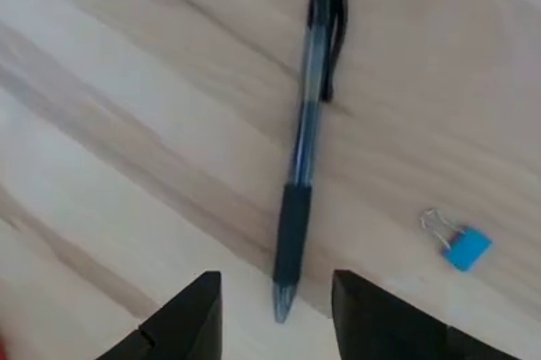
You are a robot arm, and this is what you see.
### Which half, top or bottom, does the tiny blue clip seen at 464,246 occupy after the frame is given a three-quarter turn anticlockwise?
bottom

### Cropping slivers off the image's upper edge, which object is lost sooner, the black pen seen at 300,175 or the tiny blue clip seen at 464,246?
the black pen

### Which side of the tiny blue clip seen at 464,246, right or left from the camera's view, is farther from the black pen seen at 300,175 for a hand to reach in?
right

